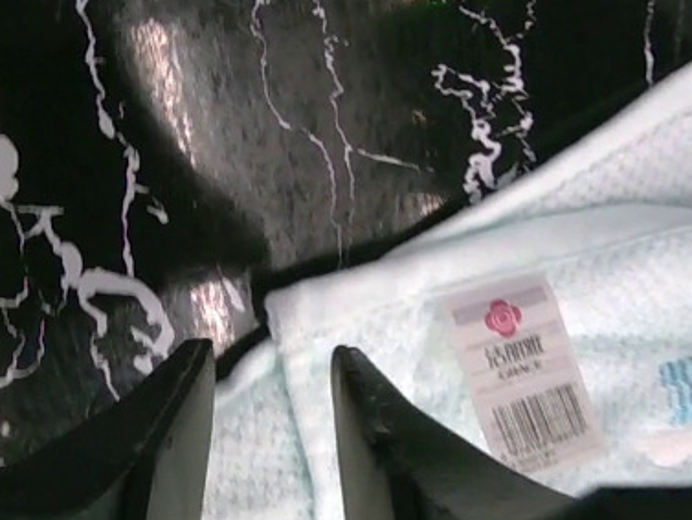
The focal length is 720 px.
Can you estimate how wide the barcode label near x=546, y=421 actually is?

0.6 inches

